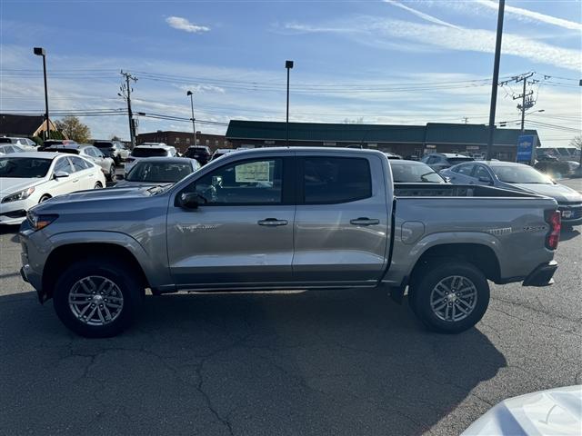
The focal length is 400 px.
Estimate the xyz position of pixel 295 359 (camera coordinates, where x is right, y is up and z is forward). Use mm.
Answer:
(38, -1297, 3689)

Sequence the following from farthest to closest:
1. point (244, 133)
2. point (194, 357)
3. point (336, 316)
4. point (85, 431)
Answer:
point (244, 133), point (336, 316), point (194, 357), point (85, 431)

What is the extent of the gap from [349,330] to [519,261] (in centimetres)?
193

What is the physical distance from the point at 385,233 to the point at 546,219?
1724mm

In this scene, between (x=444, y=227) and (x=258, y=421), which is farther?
(x=444, y=227)

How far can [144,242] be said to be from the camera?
3.89 m

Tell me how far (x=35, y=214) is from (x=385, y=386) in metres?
3.61

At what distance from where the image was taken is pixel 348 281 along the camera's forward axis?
13.7ft

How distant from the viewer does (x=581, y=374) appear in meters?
3.50

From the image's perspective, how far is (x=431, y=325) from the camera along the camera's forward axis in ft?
13.9

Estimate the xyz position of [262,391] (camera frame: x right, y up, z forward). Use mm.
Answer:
(-228, -1376, 3195)

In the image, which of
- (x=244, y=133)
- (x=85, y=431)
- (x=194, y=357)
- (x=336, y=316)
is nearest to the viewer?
(x=85, y=431)

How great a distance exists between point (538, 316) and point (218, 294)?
395cm

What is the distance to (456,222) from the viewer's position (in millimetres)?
4090

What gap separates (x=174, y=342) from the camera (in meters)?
3.98

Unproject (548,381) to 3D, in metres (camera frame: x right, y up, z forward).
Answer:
(2.16, -1.38, 3.38)

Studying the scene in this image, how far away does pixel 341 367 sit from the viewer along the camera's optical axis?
3570 mm

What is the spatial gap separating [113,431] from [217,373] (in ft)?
3.07

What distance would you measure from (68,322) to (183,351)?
1216mm

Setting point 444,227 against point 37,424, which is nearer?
point 37,424

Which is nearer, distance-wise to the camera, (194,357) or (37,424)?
(37,424)

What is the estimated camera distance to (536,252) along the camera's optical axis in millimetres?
4227

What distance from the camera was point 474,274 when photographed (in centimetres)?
419
